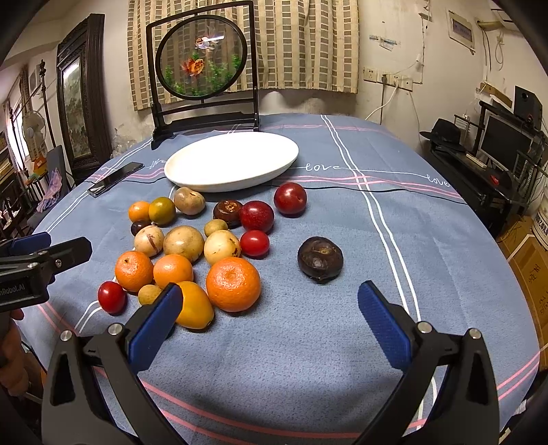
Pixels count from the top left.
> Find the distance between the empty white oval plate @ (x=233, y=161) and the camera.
40.4 cm
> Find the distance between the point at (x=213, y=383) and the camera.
11.5 cm
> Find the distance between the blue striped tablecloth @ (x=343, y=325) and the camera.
15.1 cm
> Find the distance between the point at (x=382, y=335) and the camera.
7.3 cm
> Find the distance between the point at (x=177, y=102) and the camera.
112.2 cm
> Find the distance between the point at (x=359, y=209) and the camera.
26.8 cm
